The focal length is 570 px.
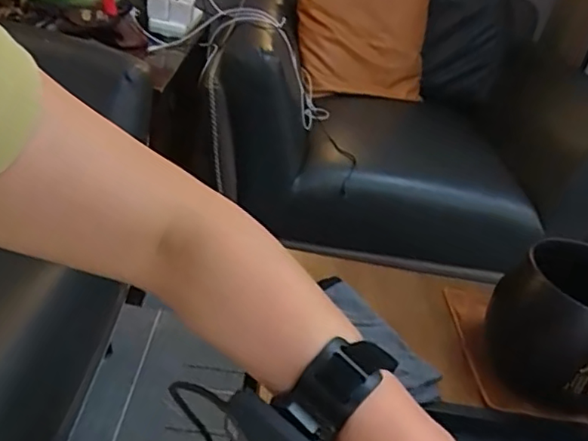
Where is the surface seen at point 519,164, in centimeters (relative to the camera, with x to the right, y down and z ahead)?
(61.9, -15.3, 156.1)

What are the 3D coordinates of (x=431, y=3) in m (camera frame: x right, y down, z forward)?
(0.435, -0.687, 1.806)

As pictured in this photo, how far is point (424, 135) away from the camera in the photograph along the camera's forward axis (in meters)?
1.63

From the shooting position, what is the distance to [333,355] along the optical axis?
32.8cm

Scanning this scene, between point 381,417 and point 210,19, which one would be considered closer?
point 381,417

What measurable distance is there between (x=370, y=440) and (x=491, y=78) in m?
1.70

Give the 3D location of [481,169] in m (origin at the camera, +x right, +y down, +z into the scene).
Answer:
(0.511, -0.138, 1.556)

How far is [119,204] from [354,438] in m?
0.18

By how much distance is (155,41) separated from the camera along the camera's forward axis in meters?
1.33

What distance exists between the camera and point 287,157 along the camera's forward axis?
129.8 centimetres

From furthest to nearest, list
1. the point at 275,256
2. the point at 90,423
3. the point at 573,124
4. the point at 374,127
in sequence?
the point at 374,127 → the point at 573,124 → the point at 90,423 → the point at 275,256

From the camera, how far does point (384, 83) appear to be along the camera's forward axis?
65.56 inches

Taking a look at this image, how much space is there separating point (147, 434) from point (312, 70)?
1068 millimetres

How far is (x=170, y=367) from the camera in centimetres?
122.3

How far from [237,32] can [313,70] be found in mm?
497

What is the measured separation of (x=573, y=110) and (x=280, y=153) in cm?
78.9

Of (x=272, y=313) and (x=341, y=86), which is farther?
(x=341, y=86)

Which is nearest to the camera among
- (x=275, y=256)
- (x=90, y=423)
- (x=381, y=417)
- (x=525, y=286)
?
(x=381, y=417)

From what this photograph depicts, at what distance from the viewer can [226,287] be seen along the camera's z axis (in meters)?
0.34

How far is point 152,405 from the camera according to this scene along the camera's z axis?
1.13m

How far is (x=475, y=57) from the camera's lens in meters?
1.78
